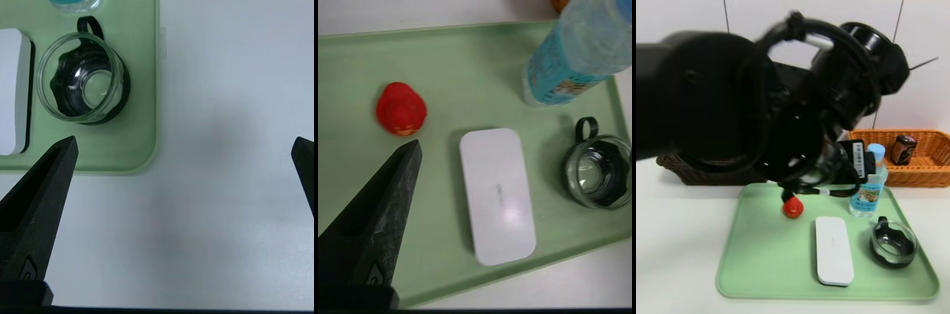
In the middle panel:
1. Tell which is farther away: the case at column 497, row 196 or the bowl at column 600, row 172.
bowl
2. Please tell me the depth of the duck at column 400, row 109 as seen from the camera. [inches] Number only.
9.9
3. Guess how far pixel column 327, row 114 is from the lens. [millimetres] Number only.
283
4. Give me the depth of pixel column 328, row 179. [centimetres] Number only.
27.7
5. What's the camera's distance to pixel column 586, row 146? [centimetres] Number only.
27.6
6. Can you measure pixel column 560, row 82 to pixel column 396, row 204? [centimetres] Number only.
19.1
